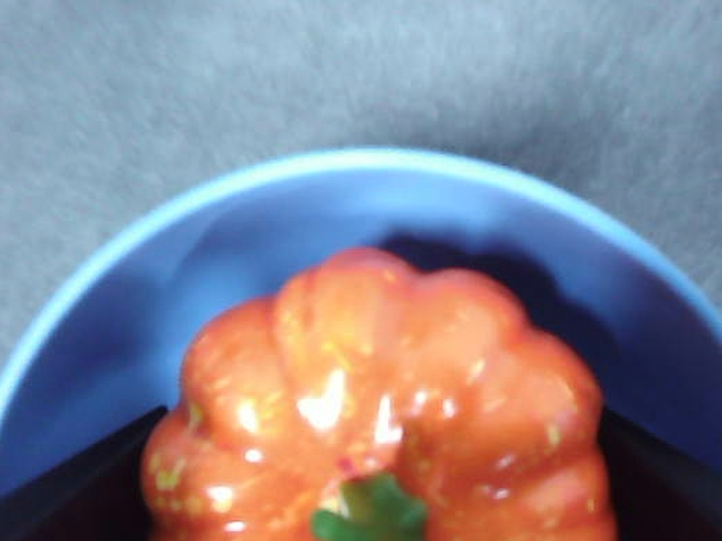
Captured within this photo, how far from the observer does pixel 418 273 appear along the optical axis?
107mm

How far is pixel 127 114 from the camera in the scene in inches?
6.55

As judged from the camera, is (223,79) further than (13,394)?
Yes

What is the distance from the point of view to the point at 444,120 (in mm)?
158

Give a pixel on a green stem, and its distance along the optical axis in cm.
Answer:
[373, 519], 8.8 cm

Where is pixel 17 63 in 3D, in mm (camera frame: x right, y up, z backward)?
(-91, 55, -171)

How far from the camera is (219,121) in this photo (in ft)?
0.537

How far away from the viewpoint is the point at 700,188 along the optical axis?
0.494ft

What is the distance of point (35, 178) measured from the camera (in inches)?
6.59

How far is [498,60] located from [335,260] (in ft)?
0.272

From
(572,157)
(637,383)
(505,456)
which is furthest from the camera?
(572,157)

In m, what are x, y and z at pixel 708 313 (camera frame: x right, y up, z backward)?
(0.052, -0.006, -0.093)

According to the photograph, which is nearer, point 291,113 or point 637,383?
point 637,383

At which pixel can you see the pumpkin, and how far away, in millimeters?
(379, 430), 90 millimeters

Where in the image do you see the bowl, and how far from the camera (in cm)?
[88, 348], 11.5 cm

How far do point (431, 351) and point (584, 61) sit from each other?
0.101m

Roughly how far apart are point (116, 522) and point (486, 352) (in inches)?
2.53

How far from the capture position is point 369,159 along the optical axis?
0.341 feet

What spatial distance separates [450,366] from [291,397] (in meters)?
0.024

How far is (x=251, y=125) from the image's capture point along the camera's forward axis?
0.163m
